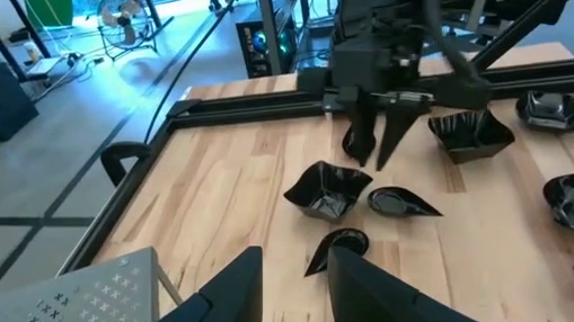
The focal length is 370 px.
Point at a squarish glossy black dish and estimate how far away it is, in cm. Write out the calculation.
Position in the image: (325, 191)
Edges: (306, 170), (351, 207)
Apparent size = √((351 − 306)² + (207 − 170)²) = 58 px
True size ≈ 8.0 cm
Distance from the camera = focal length × true size ÷ apparent size = 370 × 8.0 ÷ 58 = 51.0 cm
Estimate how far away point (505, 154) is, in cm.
48.8
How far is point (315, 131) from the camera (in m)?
0.626
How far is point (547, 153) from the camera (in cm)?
47.3
